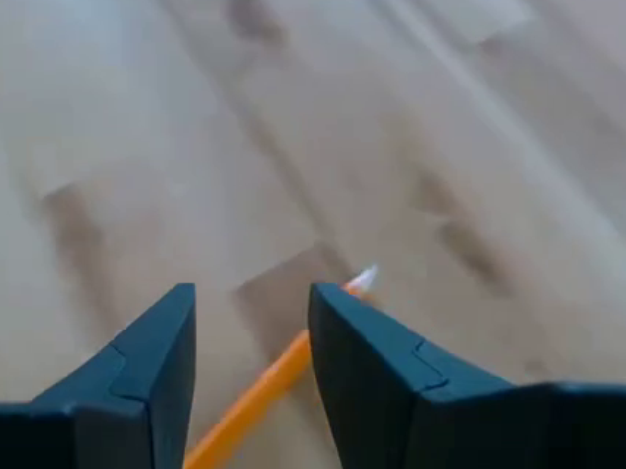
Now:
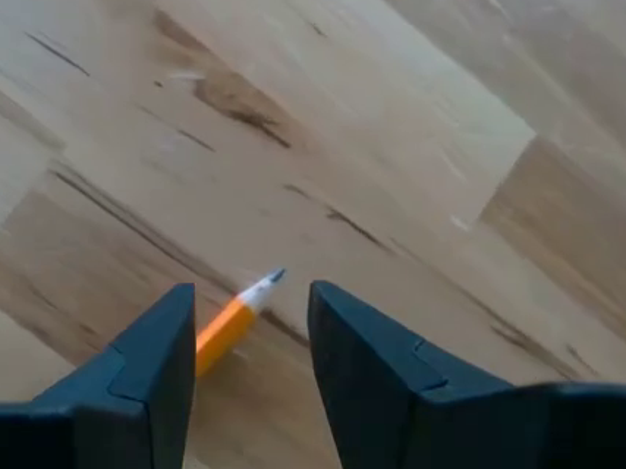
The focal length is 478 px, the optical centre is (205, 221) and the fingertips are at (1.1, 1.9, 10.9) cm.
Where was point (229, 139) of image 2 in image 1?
[458, 274]
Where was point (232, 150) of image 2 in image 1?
[458, 282]
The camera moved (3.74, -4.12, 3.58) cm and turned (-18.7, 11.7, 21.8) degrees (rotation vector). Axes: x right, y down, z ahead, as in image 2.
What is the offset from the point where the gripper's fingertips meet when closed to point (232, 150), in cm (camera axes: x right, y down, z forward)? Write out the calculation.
In image 1: (458, 282)
Lens distortion: small
Corrected for the turn = (458, 282) rotated by (18.7, -11.7, -21.8) degrees = (328, 52)
Parallax in y = 52 − 150 = -98 px
Pixels from centre = 52 − 221 = -169 px
Depth = (focal length × move down − pixels from centre × move ahead) / parallax = (478 × (-4.12) − (-169) × 3.58) / (-98) = (-1969.36 − (-605.02)) / (-98) = -1364.34 / (-98) = 13.9 cm
Right of the camera = (x − centre x) × depth / focal length = (232 − 205) × 13.9 / 478 = 0.8 cm
Down from the camera = (y − centre y) × depth / focal length = (150 − 221) × 13.9 / 478 = -2.1 cm
Offset = (right, down, depth) − fingertips = (0.8, -2.1, 13.9) − (1.1, 1.9, 10.9) = (-0.3, -4.0, 3.0) cm
Is that point where the fingertips would close? no
